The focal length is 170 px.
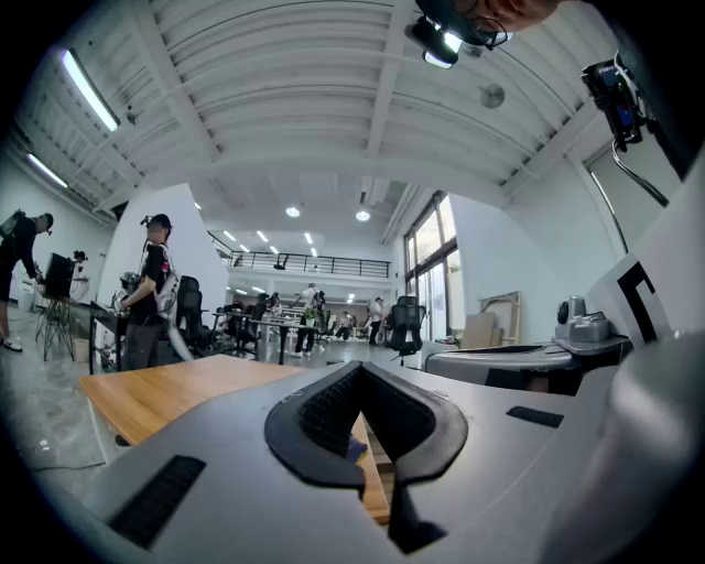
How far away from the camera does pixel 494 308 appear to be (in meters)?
1.996

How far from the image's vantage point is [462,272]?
282.5cm

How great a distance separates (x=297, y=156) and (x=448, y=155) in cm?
172.8

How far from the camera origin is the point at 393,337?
7.612ft

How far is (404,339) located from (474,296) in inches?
56.75

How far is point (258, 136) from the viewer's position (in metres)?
1.389

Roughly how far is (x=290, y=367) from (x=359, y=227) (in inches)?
226.86

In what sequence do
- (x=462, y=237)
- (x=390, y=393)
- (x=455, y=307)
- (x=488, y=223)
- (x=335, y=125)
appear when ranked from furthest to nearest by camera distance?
(x=455, y=307)
(x=462, y=237)
(x=488, y=223)
(x=335, y=125)
(x=390, y=393)

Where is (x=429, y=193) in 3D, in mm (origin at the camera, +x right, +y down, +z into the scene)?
(2083, -2521, 4333)

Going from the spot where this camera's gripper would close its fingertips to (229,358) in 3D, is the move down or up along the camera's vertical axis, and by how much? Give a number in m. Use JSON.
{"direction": "down", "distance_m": 0.511}

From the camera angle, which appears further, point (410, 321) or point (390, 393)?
point (410, 321)

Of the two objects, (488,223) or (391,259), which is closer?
(488,223)

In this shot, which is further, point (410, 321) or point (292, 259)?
point (292, 259)

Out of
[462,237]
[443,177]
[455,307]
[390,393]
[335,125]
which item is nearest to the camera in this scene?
[390,393]

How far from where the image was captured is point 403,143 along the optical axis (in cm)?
151.4

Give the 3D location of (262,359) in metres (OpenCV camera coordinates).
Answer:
(-1.686, 1.429, 2.570)

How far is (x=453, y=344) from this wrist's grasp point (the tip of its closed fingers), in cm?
296.7

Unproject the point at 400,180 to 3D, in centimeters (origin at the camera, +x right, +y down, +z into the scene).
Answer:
(51.5, -119.8, 179.9)

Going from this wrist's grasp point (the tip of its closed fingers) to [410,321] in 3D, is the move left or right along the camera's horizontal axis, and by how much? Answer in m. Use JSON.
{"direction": "right", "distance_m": 0.756}

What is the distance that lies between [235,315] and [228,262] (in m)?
4.239

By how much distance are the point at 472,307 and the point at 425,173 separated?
2.226 m

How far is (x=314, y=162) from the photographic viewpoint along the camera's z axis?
1590mm

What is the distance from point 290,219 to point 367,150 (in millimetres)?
4956

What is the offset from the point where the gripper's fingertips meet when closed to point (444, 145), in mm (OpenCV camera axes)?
(976, -1570, 1350)

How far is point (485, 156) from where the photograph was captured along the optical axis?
1465 mm

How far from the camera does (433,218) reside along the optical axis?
4.487m

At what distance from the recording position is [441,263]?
4100 mm
